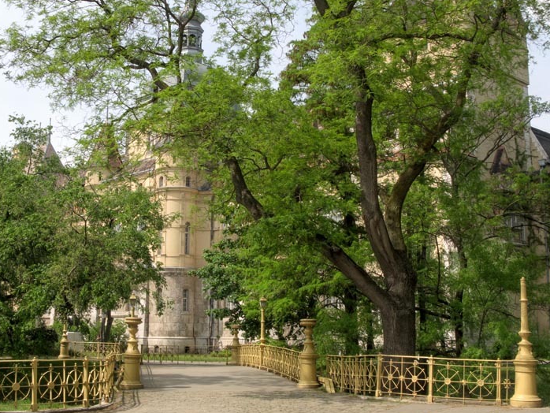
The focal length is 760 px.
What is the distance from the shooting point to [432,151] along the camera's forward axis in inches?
808

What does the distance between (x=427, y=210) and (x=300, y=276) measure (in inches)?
178

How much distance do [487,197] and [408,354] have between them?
799 centimetres

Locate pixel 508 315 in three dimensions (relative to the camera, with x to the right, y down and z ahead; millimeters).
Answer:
(7239, 3373, 23829)

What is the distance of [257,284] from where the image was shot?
23.7 m

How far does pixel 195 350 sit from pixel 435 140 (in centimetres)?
4610

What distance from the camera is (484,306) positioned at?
22.8m

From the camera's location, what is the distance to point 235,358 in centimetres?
3503

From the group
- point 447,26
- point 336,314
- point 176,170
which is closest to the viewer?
point 447,26

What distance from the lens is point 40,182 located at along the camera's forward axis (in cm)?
3196

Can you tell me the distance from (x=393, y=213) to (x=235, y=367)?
14.9 m

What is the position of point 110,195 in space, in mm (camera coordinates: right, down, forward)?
(-6943, -450, 31922)

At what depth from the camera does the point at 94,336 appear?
44128 millimetres

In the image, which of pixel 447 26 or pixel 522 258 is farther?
pixel 522 258

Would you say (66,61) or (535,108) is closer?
(66,61)

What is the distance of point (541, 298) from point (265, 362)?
1032cm

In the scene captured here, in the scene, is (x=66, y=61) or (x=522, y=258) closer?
(x=66, y=61)

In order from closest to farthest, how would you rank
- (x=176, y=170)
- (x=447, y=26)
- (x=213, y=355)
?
1. (x=447, y=26)
2. (x=176, y=170)
3. (x=213, y=355)

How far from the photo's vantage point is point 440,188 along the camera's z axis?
80.1 ft

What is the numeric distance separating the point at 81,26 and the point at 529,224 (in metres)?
17.0

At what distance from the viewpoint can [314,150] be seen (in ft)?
64.8

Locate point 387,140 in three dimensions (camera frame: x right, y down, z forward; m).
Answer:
(3.47, -2.04, 23.44)

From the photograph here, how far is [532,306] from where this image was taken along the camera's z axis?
84.2 ft
